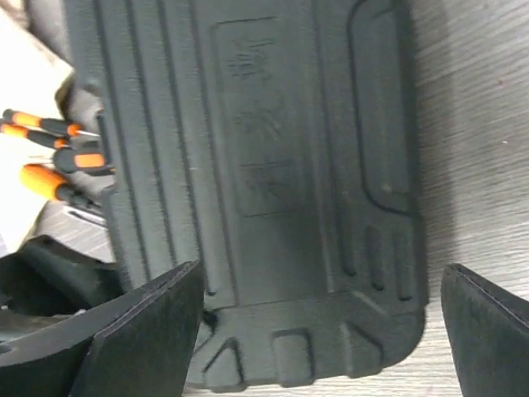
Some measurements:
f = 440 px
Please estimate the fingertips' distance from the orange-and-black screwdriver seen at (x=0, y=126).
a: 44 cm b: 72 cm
a
